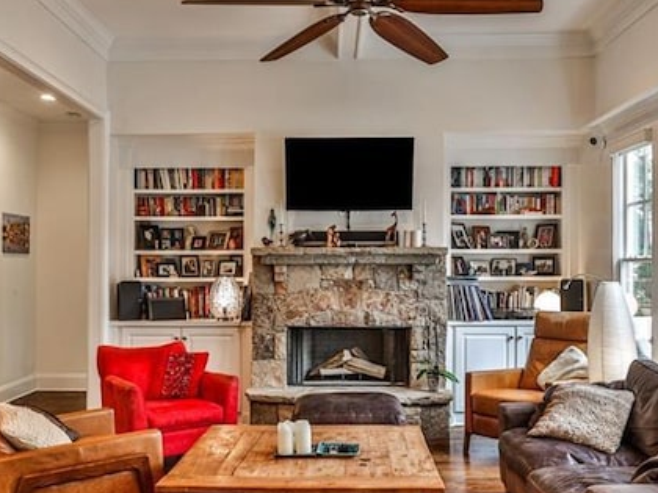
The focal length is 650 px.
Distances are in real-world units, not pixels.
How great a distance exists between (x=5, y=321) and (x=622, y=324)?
5553mm

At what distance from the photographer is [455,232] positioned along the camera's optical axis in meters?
6.05

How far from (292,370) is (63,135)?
3687 millimetres

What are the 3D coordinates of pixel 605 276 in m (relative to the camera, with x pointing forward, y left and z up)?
(5.47, -2.30, -0.25)

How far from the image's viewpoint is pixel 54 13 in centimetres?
456

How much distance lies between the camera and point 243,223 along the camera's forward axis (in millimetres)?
6165

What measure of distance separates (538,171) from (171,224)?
3.47 m

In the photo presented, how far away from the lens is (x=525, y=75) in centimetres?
569

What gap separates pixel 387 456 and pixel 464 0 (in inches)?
84.0

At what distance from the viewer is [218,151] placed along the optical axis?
20.2ft

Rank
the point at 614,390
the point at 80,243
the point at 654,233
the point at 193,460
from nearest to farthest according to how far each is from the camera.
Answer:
the point at 193,460 → the point at 614,390 → the point at 654,233 → the point at 80,243

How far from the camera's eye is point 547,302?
223 inches

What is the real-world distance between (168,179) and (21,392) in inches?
110

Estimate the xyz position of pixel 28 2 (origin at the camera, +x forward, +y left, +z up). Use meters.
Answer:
(4.17, 1.90, 1.54)

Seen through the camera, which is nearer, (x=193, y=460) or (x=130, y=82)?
(x=193, y=460)

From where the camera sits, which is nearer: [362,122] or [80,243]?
[362,122]

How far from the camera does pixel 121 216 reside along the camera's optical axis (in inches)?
237

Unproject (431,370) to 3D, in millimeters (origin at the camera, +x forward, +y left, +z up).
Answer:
(5421, -853, -1031)

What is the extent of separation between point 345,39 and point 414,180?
4.29 ft

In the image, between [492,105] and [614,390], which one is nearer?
[614,390]

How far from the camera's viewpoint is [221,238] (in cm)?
619

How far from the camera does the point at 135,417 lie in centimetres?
391

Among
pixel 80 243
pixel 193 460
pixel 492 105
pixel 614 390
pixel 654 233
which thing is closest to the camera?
pixel 193 460
